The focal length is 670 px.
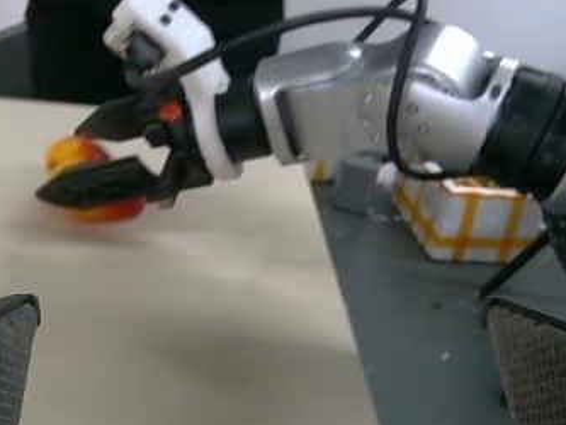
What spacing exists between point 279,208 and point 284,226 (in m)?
0.029

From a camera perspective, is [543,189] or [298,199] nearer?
[543,189]

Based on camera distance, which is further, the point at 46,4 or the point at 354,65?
the point at 46,4

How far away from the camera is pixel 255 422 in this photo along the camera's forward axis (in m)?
0.305

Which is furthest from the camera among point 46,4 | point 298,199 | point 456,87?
point 46,4

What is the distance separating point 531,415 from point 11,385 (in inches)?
2.79

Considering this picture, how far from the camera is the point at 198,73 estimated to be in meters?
0.388

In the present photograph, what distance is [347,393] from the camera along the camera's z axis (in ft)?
1.097

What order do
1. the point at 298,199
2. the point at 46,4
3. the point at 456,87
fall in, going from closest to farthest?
the point at 456,87 < the point at 298,199 < the point at 46,4

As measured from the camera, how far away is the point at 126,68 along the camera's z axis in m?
0.388

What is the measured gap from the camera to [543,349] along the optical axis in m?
0.091

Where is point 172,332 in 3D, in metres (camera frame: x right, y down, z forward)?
(-0.059, 0.064, 0.352)

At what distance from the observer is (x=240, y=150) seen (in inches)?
15.95

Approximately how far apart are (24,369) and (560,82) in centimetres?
32.6

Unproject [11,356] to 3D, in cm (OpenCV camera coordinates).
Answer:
(-3.7, 1.9, 8.6)

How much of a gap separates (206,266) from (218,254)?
0.72 inches

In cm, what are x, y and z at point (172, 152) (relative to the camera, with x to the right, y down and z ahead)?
(-6.8, -3.7, 40.8)

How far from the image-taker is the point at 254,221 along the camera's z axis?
486 mm

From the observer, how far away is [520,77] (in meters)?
0.354

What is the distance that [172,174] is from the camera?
0.408 m

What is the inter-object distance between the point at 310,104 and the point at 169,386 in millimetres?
175

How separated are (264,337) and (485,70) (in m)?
0.179
